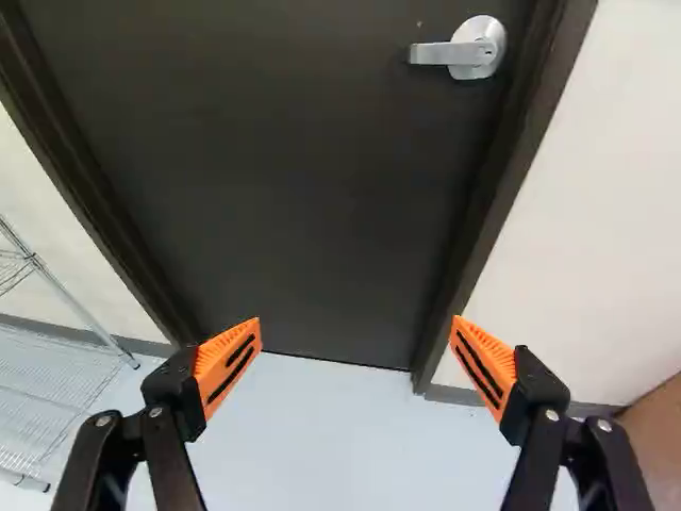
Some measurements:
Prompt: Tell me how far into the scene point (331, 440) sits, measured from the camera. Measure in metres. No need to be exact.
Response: 0.87 metres.

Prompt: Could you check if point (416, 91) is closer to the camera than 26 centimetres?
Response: Nope.

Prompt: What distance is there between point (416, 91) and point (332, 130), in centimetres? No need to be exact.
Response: 16 centimetres.

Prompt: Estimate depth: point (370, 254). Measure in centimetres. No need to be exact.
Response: 68 centimetres.

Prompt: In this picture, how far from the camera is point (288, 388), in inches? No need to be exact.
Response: 40 inches.

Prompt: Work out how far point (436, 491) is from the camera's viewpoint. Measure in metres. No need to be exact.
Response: 0.77 metres.

